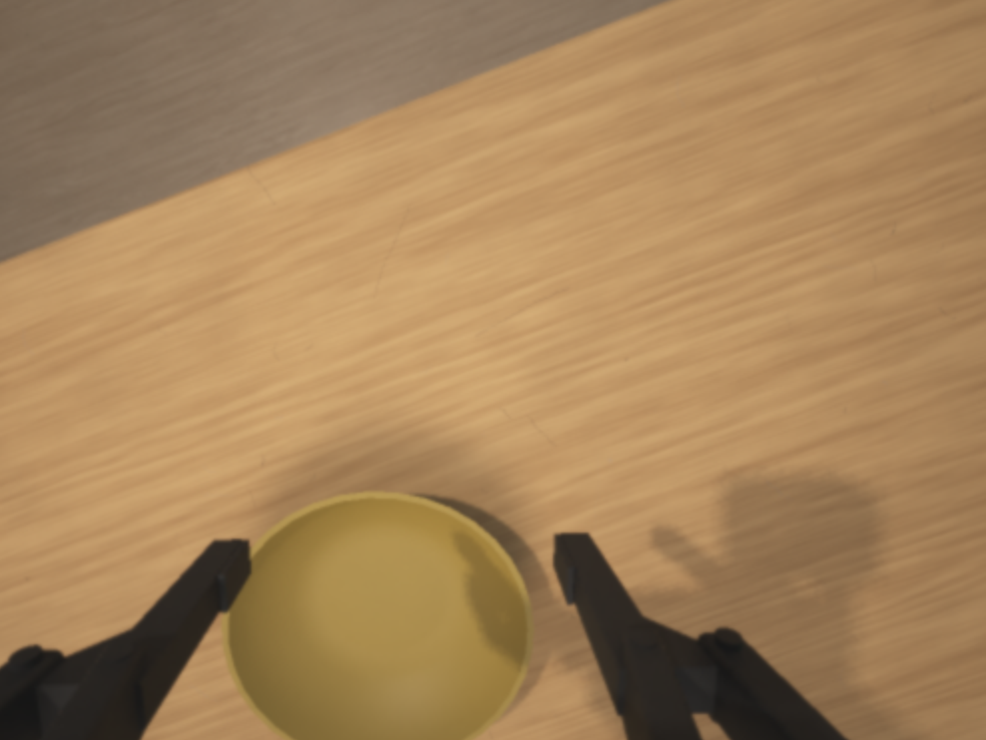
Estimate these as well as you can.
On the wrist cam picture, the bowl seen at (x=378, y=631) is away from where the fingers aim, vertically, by 5 inches down.
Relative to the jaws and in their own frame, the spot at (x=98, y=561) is 7 inches left, 3 inches down and 6 inches forward.
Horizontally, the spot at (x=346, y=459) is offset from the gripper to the left.
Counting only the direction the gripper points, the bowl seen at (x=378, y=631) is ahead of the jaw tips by 5 inches.
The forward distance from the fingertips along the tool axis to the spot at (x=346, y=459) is 6 inches.
